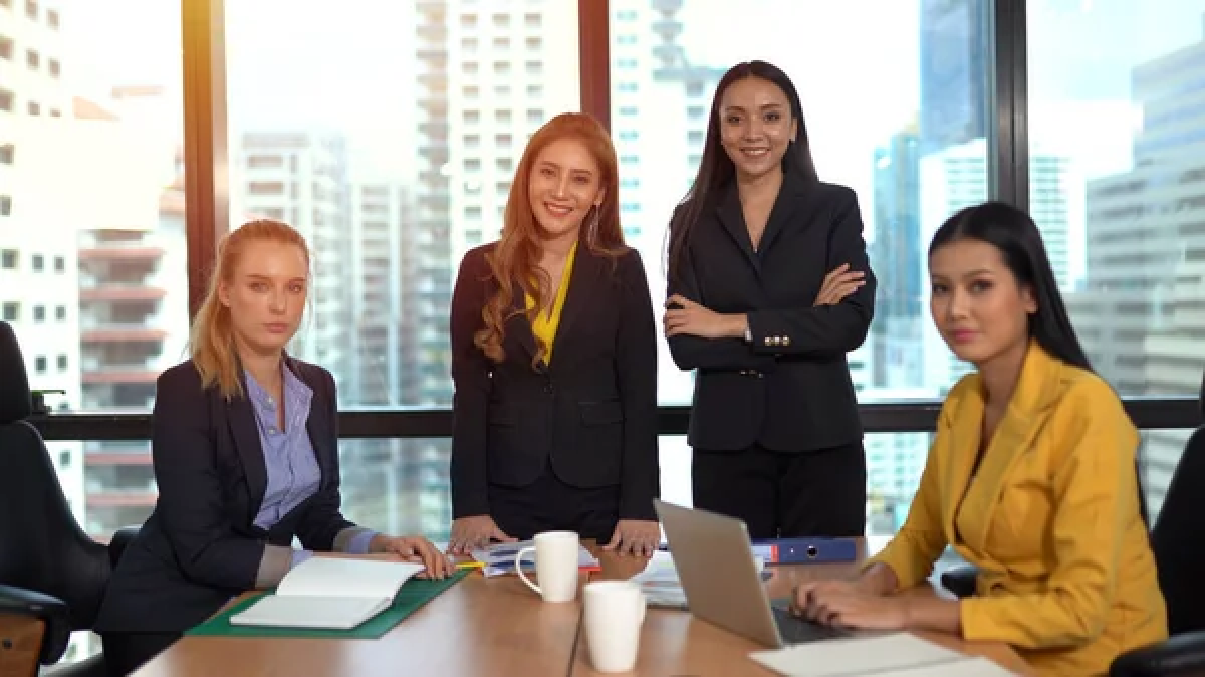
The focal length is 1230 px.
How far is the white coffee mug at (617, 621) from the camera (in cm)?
162.4
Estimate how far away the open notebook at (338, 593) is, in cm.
201.8
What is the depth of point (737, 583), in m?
1.753
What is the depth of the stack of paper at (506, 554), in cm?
229.1
